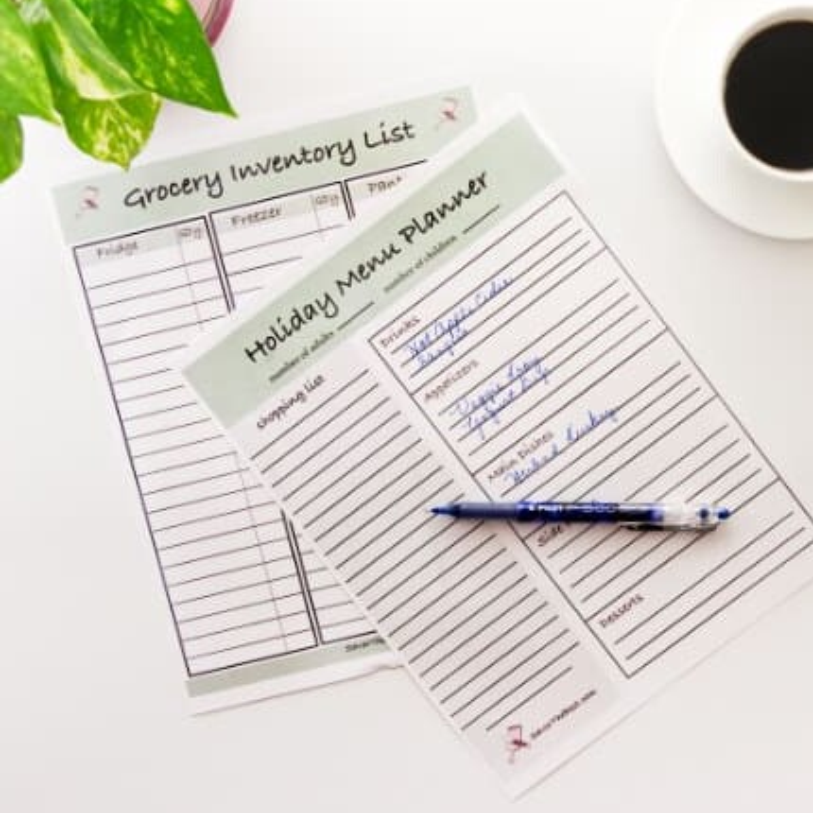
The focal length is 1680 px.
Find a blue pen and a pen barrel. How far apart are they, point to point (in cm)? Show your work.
Blue pen: at (590, 513), depth ≈ 83.5 cm
Pen barrel: at (585, 511), depth ≈ 83.5 cm
Offset across the image ≈ 0.3 cm
Depth offset = 83.5 - 83.5 = 0.0 cm
Straight-line distance = √(offset across the image² + depth offset²) = √(0.3² + 0.0²) = 0.3 cm
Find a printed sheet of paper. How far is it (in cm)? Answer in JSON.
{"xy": [503, 418], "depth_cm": 84.1}
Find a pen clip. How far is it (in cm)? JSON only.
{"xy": [670, 526], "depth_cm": 83.9}
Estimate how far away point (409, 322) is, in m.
0.840
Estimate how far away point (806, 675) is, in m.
0.843
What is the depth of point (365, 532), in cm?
84.8
